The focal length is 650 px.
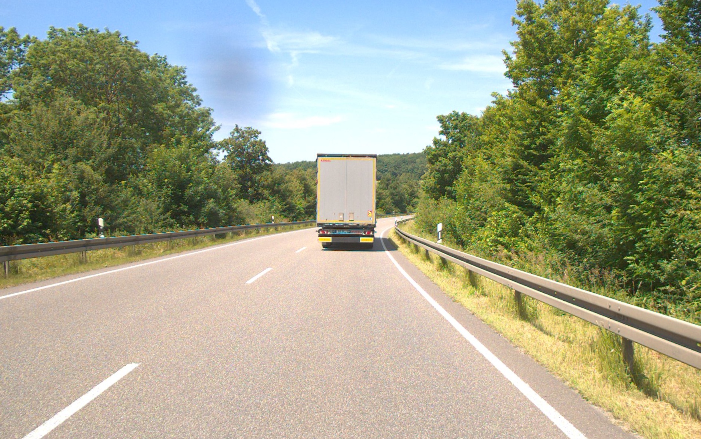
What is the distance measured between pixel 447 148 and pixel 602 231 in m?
46.7

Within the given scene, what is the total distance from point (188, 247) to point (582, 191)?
1894cm

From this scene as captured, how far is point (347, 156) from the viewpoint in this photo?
2662 cm

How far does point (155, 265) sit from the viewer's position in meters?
19.0

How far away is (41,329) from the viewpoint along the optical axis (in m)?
8.42

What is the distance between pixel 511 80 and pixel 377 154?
607cm

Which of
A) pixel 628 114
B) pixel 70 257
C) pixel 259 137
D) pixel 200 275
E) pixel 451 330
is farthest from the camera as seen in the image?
pixel 259 137

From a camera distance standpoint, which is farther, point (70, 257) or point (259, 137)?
point (259, 137)

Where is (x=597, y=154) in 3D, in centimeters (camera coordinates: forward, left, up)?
(1437, -548, 138)

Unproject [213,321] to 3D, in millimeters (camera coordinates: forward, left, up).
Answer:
(9302, 1960, -1386)

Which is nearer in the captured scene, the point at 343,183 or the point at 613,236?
the point at 613,236

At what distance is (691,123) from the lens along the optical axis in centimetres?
1191

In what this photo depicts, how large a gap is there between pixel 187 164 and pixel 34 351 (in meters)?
33.7

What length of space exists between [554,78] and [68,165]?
2053 centimetres

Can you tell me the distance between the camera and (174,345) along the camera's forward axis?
301 inches

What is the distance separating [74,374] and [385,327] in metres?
4.27

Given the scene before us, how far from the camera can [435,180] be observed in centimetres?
5930

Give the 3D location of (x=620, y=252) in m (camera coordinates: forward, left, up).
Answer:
(12.61, -5.25, -0.61)

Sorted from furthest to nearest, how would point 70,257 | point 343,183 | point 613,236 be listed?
point 343,183 > point 70,257 > point 613,236

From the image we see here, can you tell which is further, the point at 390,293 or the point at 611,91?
the point at 611,91

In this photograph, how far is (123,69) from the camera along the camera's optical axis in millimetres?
40840

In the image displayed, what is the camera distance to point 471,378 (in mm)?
6236

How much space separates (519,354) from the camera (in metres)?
7.32
